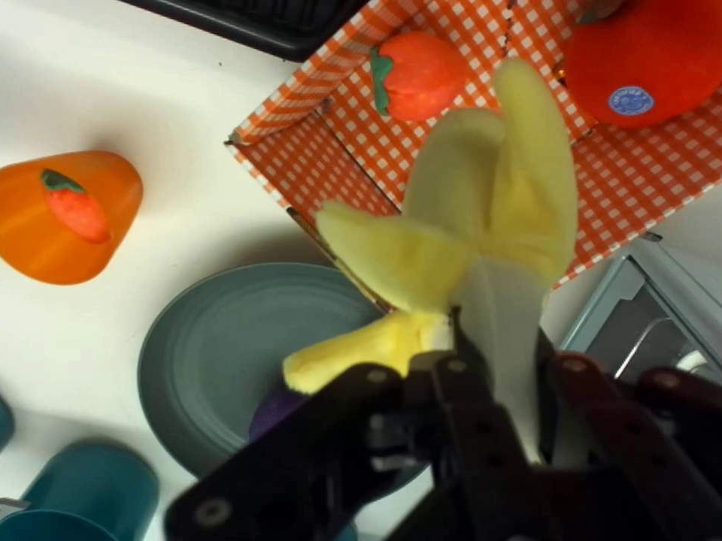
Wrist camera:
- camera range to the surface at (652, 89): 0.273 metres.
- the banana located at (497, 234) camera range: 0.155 metres.
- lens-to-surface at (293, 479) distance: 0.091 metres.
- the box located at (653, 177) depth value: 0.295 metres.
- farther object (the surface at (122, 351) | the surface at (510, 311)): The surface at (122, 351).
